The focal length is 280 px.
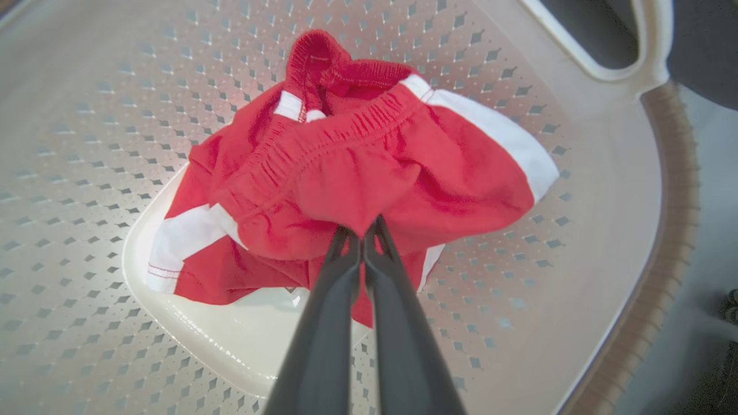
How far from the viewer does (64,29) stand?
95 millimetres

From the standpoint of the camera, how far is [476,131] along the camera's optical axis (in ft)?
0.40

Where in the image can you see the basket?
(582, 271)

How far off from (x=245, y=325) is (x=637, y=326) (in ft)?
0.76

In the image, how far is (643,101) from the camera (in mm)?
106

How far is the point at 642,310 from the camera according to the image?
0.09m

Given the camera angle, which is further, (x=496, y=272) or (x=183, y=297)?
(x=183, y=297)

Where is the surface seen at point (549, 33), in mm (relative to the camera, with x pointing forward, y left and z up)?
(118, -78, 72)

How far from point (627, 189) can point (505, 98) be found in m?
0.07

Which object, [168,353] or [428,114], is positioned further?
[168,353]

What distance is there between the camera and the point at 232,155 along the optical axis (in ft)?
0.62

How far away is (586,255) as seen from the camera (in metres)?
0.12

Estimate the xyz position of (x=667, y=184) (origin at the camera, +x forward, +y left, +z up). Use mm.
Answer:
(104, -116, 6)

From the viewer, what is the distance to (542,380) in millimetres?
103

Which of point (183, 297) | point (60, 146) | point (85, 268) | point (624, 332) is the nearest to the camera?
point (624, 332)

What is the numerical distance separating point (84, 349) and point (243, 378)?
10.1 cm

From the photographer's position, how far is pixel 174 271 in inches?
7.86

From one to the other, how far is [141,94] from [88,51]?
1.46 inches

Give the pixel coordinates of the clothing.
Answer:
(369, 172)
